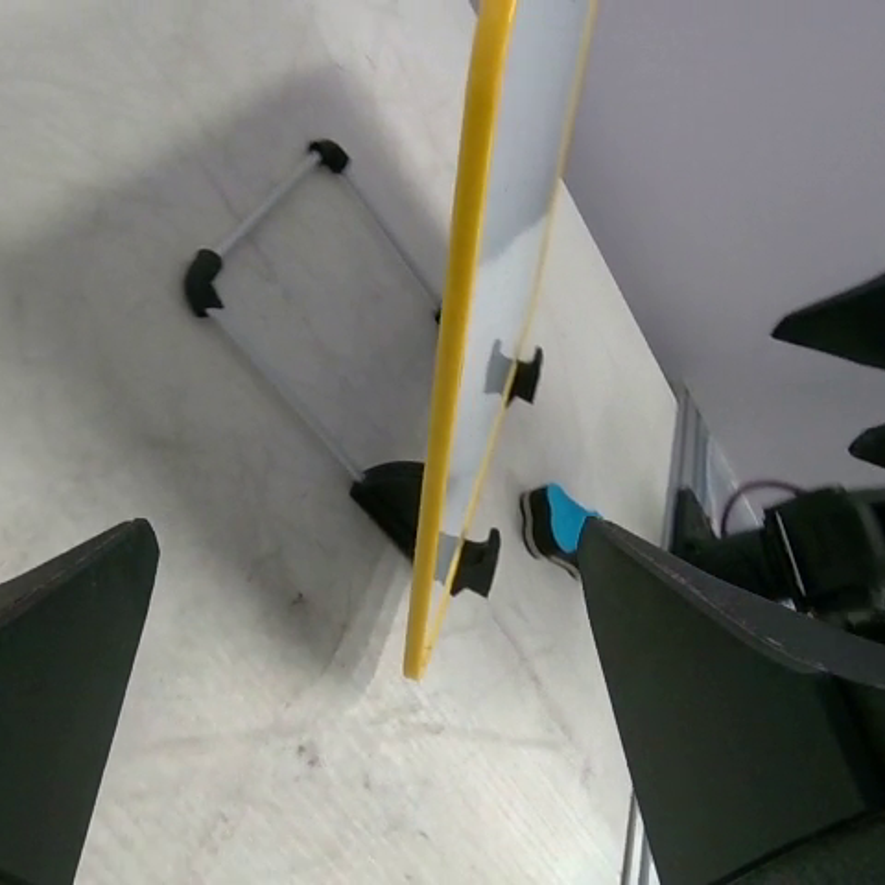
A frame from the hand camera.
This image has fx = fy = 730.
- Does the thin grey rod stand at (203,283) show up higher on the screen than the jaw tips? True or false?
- True
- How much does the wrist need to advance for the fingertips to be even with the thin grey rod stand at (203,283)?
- 4.9 in
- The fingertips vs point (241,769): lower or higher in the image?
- Higher
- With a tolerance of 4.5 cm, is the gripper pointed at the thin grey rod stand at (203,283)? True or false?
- False
